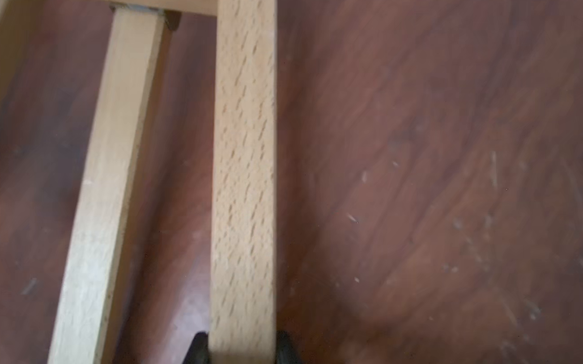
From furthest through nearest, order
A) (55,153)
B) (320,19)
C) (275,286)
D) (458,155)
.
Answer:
1. (55,153)
2. (320,19)
3. (458,155)
4. (275,286)

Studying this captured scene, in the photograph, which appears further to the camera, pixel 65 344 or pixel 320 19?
pixel 320 19

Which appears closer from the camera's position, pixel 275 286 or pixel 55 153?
pixel 275 286

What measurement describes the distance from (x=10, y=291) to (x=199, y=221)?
0.384 ft

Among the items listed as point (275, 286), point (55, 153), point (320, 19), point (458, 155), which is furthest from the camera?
point (55, 153)

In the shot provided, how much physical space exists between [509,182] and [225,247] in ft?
0.282

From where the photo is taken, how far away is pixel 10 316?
0.134 meters

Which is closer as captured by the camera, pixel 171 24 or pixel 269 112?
pixel 269 112

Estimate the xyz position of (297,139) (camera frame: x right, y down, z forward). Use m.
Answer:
(0.001, -0.016, 0.119)

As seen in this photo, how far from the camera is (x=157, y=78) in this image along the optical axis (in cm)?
10.6

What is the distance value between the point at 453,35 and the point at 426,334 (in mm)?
92

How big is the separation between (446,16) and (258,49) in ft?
0.236

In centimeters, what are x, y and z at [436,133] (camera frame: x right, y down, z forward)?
(4.7, -1.5, 10.8)

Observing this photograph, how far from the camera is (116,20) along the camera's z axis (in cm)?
10.2

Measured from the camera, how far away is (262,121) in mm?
85

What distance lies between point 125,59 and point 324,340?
114mm

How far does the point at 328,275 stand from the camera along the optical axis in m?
0.106

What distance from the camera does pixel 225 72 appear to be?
0.086 m

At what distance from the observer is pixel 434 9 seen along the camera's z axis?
0.385 feet

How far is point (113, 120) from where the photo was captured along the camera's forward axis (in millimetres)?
99

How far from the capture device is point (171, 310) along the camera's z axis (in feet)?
0.379

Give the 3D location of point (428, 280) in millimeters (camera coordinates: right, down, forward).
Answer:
(40, 28, 99)

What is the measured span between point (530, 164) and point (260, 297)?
8.7 cm
